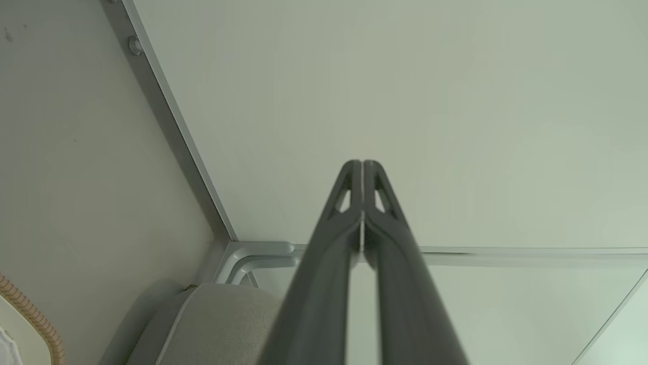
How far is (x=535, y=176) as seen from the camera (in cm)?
62.5

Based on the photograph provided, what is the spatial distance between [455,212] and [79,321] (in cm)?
73.5

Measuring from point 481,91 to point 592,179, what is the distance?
1.017 feet

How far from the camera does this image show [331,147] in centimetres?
67.4

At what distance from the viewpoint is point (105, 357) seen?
617 mm

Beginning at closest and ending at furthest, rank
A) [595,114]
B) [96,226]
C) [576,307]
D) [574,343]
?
1. [595,114]
2. [96,226]
3. [576,307]
4. [574,343]

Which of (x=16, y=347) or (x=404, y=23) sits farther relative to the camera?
(x=404, y=23)

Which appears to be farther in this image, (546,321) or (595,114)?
(546,321)

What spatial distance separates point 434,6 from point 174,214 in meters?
0.705

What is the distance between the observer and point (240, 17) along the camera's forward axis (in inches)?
20.78

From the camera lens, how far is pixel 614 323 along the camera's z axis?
864mm

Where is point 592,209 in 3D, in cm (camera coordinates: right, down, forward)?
(57.5, 6.1, 64.9)

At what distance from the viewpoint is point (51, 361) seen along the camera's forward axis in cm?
37.6

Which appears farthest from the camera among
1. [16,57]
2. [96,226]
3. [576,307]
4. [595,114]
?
[576,307]

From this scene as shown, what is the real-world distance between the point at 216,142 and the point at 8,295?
435mm

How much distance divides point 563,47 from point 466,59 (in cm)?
14.7

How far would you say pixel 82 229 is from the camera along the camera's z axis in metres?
0.565

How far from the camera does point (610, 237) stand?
69.7 cm

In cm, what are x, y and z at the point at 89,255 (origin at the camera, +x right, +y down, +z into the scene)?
(-39.3, 12.1, 58.0)

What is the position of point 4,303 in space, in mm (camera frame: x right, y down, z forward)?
(-308, 117, 331)

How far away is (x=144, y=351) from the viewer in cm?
65.9

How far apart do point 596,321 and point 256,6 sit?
3.922ft

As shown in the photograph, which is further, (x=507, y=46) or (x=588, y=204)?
(x=588, y=204)
